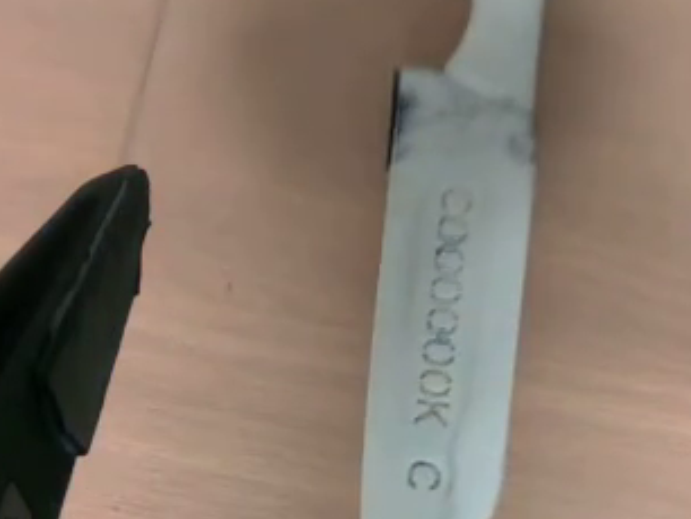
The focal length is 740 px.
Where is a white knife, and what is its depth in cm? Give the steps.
Pixel: (464, 165)
Edges: (390, 193), (529, 207)
Apparent size = √((529 - 390)² + (207 - 193)²) = 140 px
Real size ≈ 4.1 cm
Depth = focal length × real size / apparent size = 740 × 4.1 / 140 = 21.7 cm
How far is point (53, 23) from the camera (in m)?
0.240
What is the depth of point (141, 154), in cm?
23.3
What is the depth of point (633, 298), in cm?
22.5
